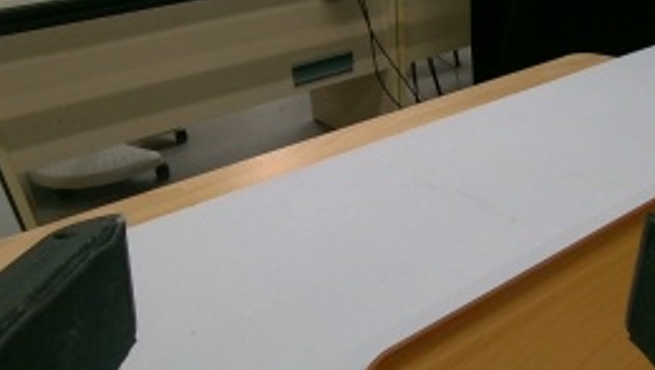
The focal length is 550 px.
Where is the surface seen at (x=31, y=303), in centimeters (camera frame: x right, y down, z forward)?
(-3.6, 1.4, 6.5)

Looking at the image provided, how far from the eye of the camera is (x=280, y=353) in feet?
0.86

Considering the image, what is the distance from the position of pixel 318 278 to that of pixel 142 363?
0.11 meters

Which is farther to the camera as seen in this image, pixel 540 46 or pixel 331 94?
pixel 331 94

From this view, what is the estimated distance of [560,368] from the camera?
235 mm

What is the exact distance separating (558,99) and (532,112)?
0.04 m

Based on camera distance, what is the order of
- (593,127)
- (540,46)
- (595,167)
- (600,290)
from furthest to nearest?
(540,46), (593,127), (595,167), (600,290)

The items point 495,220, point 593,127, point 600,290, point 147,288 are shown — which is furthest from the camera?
point 593,127

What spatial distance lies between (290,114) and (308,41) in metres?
0.83

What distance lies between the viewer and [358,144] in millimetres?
529

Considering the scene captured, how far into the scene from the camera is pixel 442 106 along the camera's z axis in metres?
0.61

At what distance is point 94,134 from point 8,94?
8.16 inches

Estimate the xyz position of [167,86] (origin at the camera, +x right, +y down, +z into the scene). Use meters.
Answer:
(-0.408, -0.250, 1.399)

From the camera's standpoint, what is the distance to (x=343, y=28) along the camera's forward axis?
1.58 meters

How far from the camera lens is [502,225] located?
0.35 m

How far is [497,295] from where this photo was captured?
0.27 meters

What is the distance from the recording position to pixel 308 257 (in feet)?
1.10

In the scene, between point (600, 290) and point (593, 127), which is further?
point (593, 127)

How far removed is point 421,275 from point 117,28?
1192 millimetres

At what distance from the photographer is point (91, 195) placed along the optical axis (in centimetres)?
181.5

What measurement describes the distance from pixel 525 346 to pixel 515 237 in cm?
9.7

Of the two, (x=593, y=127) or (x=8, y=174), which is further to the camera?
(x=8, y=174)

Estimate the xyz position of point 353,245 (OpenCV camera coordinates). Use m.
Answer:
(0.016, 0.038, 0.343)
